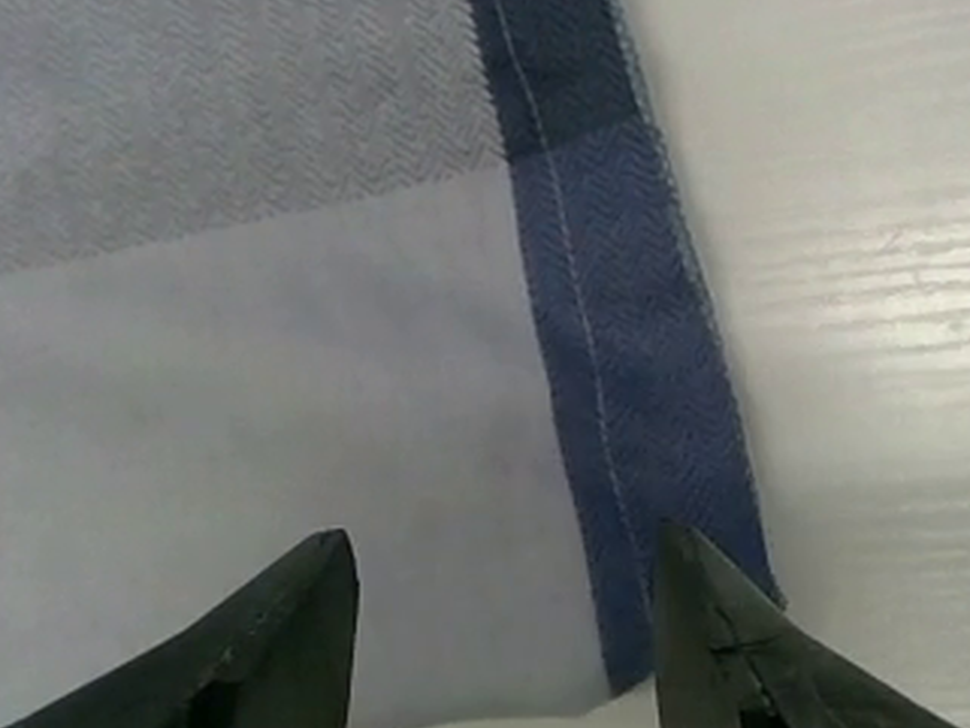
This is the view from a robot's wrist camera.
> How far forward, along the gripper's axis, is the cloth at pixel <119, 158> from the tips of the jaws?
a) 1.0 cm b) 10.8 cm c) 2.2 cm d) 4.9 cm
b) 10.8 cm
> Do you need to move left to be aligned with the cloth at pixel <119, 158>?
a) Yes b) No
a) Yes
